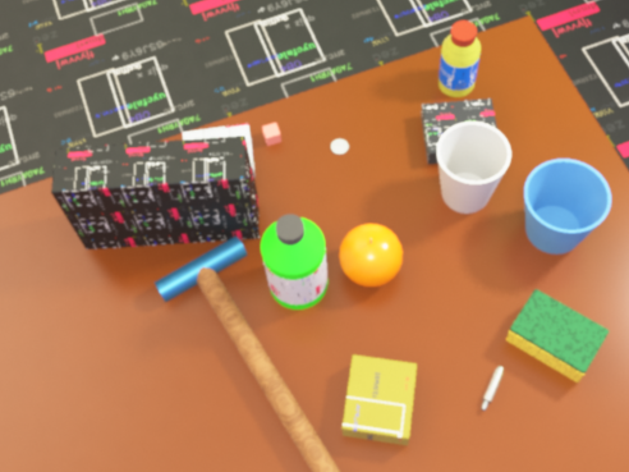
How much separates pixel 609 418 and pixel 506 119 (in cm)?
38.4

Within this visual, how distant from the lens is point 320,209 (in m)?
1.121

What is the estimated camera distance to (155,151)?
39.27 inches

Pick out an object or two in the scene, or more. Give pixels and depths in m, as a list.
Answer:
- box (157, 192): 0.993 m
- cup (564, 205): 1.097 m
- sponge (556, 335): 0.999 m
- plug (492, 386): 1.005 m

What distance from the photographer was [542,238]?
1046 millimetres

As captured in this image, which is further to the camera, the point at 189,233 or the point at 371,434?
the point at 189,233

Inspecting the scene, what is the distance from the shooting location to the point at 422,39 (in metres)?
2.074

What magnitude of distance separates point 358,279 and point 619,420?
30.9 cm

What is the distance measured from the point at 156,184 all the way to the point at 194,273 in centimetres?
13.2

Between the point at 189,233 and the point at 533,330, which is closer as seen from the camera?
the point at 533,330

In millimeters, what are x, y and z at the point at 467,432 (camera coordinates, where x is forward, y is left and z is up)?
(995, -161, -208)

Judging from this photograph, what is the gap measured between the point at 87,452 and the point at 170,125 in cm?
111.1

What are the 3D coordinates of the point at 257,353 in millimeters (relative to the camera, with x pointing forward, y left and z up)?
(1017, 63, -129)

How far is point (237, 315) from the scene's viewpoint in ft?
3.410

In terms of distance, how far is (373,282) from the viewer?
1035 mm

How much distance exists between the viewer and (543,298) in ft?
3.340

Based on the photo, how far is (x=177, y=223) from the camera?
1.060 meters
